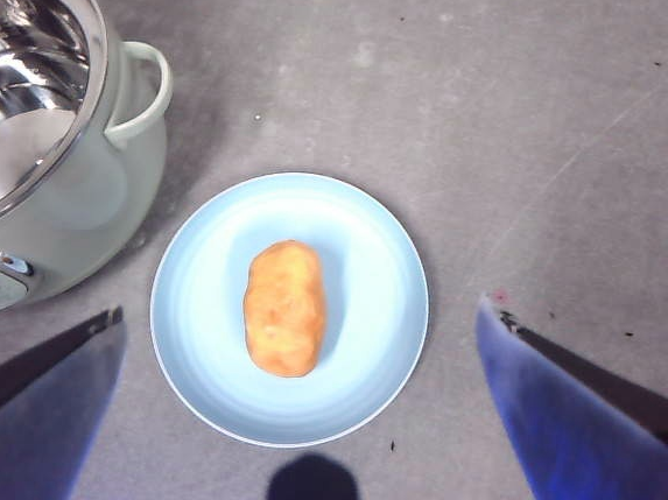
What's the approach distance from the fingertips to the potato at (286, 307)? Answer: That'd be 18.3 cm.
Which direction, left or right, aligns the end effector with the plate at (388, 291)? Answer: Right!
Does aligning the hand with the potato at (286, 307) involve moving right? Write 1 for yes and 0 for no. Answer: 0
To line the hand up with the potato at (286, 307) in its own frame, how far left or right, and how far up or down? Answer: Move 1.1 cm to the left and 10.5 cm down.
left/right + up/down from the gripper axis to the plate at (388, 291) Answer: The sideways and vertical offset from the gripper's axis to the plate at (388, 291) is 6.4 cm to the right and 12.2 cm down.
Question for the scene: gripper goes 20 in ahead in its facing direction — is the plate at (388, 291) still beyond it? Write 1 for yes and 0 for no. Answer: 0
